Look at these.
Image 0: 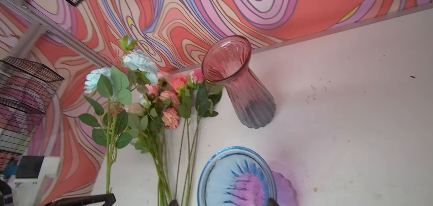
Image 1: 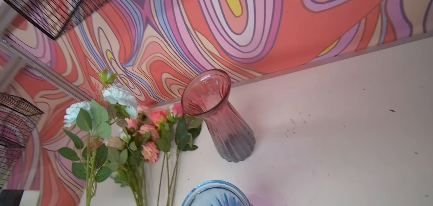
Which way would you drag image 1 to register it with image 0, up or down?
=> Up.
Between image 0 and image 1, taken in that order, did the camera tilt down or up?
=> Up.
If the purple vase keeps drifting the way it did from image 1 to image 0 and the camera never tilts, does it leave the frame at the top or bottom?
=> Top.
